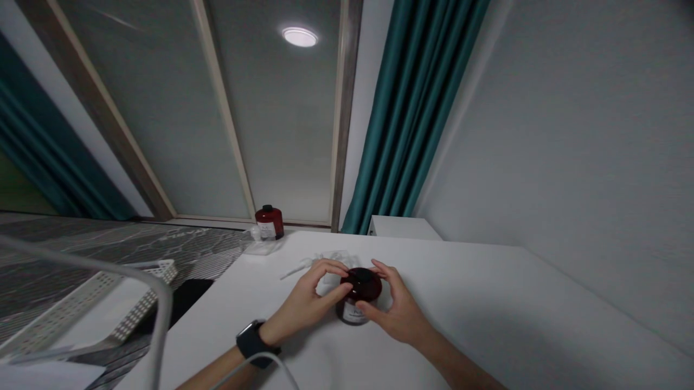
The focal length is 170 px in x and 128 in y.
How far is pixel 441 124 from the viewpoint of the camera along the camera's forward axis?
37.77 inches

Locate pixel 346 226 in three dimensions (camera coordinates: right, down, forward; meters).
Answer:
(0.003, 0.342, 1.520)

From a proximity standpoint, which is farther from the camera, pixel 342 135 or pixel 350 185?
pixel 350 185

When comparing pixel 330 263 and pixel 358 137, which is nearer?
pixel 330 263

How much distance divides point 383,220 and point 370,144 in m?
0.699

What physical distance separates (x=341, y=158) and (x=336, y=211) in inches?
24.93

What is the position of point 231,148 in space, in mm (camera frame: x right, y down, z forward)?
(-899, -508, 1331)

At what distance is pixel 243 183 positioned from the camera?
155.2 centimetres

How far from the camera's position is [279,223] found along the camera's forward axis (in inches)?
20.91

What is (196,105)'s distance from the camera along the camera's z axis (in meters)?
1.186

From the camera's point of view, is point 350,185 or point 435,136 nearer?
point 435,136

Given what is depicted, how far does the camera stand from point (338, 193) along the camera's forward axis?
141.2 cm

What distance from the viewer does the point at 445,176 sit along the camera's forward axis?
113.6 centimetres

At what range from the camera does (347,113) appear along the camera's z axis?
1.055 metres

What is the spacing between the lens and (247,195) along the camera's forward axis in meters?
1.661

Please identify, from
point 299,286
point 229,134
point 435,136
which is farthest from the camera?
point 229,134

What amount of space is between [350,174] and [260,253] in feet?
3.024

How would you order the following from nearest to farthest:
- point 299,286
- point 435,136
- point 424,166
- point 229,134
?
point 299,286 → point 435,136 → point 424,166 → point 229,134

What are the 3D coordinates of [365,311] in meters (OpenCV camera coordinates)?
(0.027, 0.222, 0.251)

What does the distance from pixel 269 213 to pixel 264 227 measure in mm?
55

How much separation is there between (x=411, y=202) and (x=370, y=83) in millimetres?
1039

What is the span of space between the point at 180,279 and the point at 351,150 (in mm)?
1153

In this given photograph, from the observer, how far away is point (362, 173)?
1.180m
